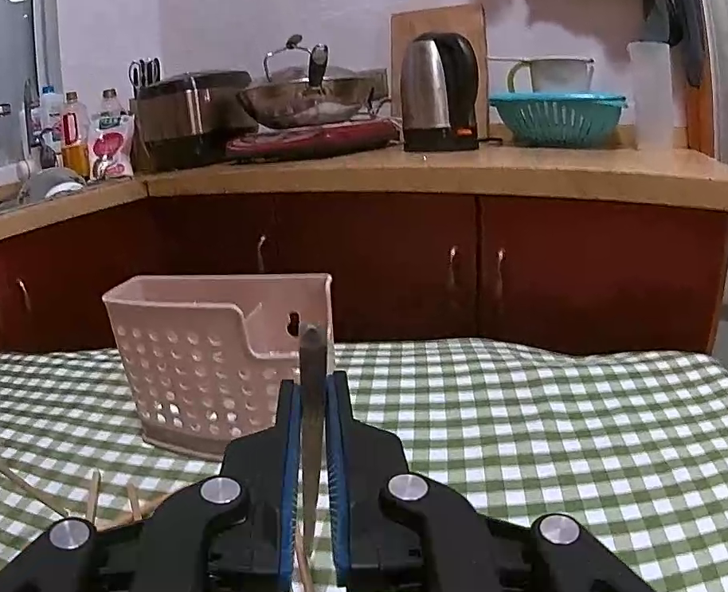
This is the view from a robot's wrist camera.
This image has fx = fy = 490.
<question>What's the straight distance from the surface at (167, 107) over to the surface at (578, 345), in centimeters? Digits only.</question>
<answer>100.5</answer>
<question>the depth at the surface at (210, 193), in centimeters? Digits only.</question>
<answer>89.7</answer>
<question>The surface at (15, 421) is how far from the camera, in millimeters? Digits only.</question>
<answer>428</answer>
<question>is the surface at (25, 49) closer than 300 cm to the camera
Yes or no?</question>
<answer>yes</answer>
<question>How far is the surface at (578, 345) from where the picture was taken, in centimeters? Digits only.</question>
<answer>67.4</answer>
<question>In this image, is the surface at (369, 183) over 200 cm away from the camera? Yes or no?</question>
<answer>no</answer>
